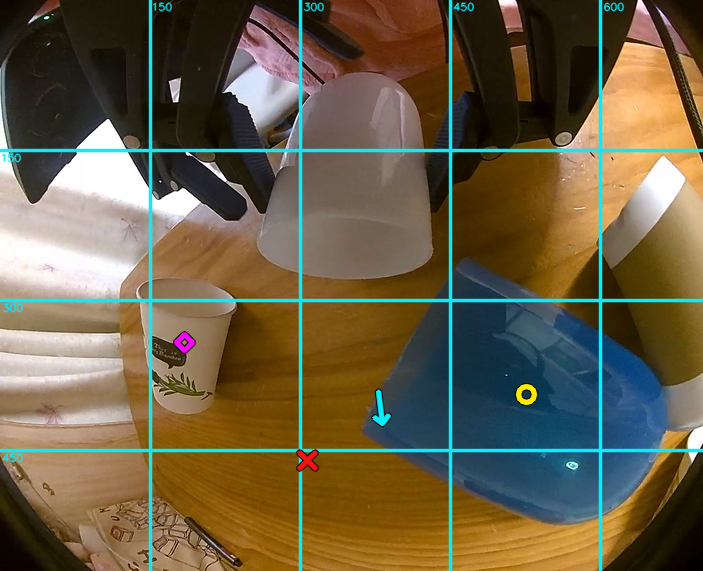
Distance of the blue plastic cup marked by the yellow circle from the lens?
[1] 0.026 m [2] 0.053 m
2
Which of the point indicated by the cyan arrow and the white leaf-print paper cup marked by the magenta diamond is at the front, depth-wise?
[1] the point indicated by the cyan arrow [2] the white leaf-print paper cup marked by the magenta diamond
1
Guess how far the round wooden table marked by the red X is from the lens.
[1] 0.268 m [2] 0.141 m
2
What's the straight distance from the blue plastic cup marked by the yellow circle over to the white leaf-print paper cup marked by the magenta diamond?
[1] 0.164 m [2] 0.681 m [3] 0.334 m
1
